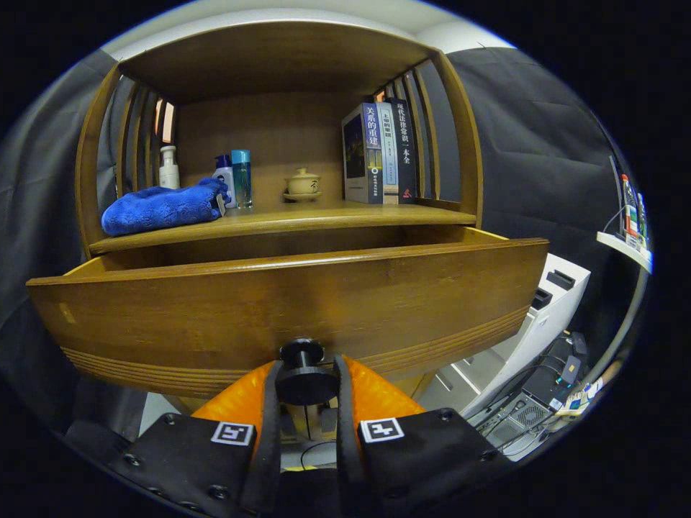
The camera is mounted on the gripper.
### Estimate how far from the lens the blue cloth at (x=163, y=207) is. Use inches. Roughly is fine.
I'd say 9in.

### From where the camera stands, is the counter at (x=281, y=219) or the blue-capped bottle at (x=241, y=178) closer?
Closer: the counter

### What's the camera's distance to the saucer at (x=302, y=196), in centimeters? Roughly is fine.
Depth: 49cm.

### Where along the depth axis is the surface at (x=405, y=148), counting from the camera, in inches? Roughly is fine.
I'd say 17in.

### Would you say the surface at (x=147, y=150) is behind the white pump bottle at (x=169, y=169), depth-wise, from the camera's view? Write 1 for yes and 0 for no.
0

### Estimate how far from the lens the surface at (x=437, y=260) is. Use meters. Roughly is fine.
Approximately 0.16m.

